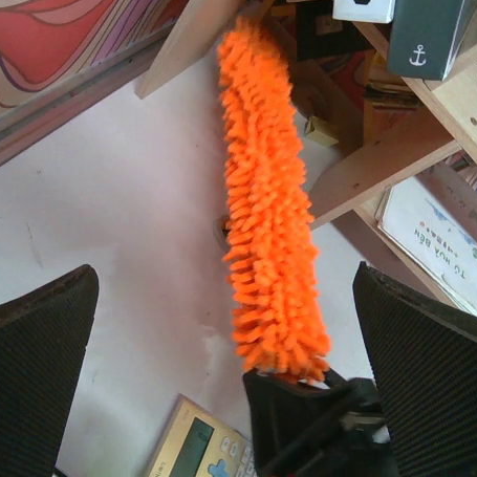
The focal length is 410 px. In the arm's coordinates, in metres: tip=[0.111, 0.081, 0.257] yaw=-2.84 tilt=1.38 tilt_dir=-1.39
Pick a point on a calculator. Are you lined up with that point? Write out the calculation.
Calculator: pixel (198, 446)
Where the gripper would land if lowered vertically: (66, 362)
Error right in the picture ≈ 0.119 m
Error up in the picture ≈ -0.063 m
Picture right, in the arm's axes = (cos(yaw), sin(yaw)) = (cos(-2.84), sin(-2.84)) = (-0.955, -0.297)
Picture up, in the arm's axes = (-sin(yaw), cos(yaw)) = (0.297, -0.955)
Move = error right * picture right + error up * picture up = 0.119 * (-0.955, -0.297) + (-0.063) * (0.297, -0.955) = (-0.132, 0.025) m
Goal = tip + move = (0.111, 0.081) + (-0.132, 0.025) = (-0.021, 0.106) m
Distance to move = sqrt((-0.132)^2 + 0.025^2) = 0.134 m
Lined up (within 0.02 m)? 0.134 >= 0.02, so no
